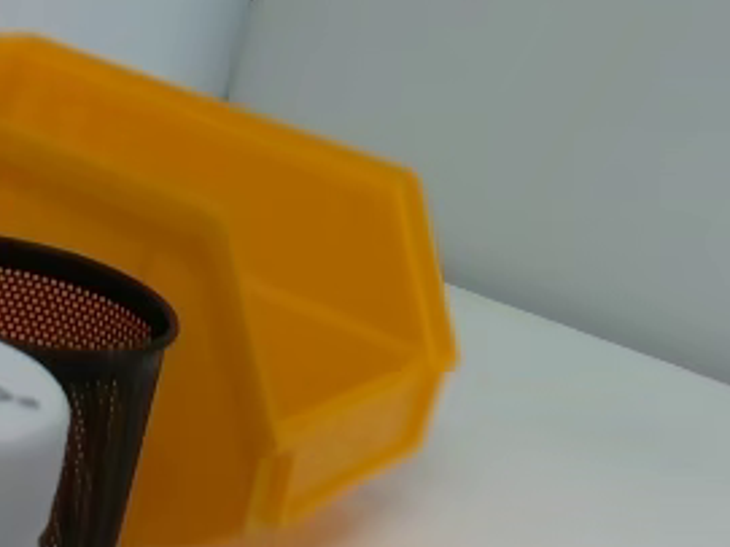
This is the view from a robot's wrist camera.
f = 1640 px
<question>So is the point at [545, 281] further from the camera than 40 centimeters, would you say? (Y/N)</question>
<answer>Y</answer>
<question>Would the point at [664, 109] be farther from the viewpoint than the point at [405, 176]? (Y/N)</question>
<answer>Y</answer>
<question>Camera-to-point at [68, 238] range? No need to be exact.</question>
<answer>I'd say 51 centimeters.</answer>
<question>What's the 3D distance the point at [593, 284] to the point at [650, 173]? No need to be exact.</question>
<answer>Roughly 7 centimeters in a straight line.</answer>
